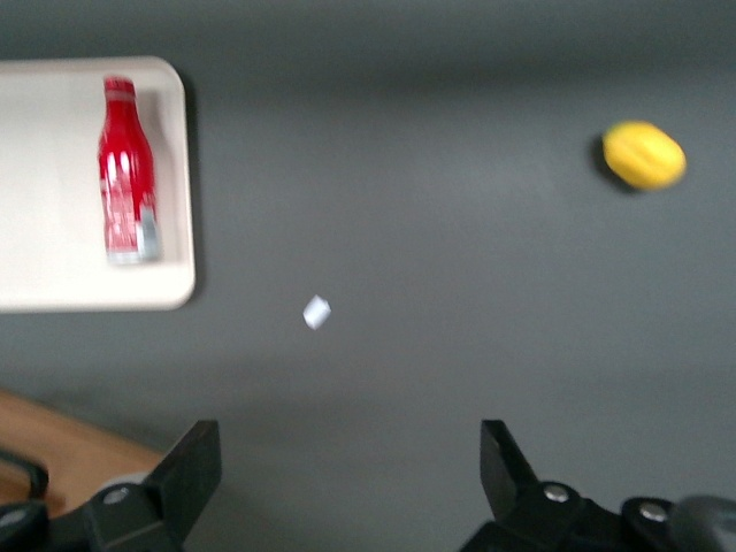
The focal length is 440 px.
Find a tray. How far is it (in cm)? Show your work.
Pixel: (54, 269)
Edges: (94, 59), (97, 310)
Span in the image = √((97 - 94)² + (310 - 59)²) = 251 px
Actual span ≈ 28.3 cm
Distance = focal length × actual span / span in the image = 440 × 28.3 / 251 = 49.6 cm
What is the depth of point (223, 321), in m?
0.508
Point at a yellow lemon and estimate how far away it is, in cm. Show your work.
Pixel: (650, 161)
Edges: (614, 126), (672, 184)
Span in the image = √((672 - 614)² + (184 - 126)²) = 82 px
Actual span ≈ 8.4 cm
Distance = focal length × actual span / span in the image = 440 × 8.4 / 82 = 45.1 cm
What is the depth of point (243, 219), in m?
0.501
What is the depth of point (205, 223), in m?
0.502
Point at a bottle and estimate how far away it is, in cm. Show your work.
Pixel: (123, 155)
Edges: (118, 76), (134, 262)
Span in the image = √((134 - 118)² + (262 - 76)²) = 187 px
Actual span ≈ 19.7 cm
Distance = focal length × actual span / span in the image = 440 × 19.7 / 187 = 46.4 cm
